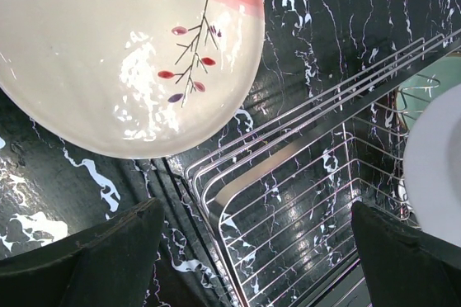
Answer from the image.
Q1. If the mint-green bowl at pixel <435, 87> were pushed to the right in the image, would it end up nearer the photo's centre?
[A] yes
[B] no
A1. [B] no

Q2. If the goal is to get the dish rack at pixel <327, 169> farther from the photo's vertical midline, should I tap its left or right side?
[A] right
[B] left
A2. [B] left

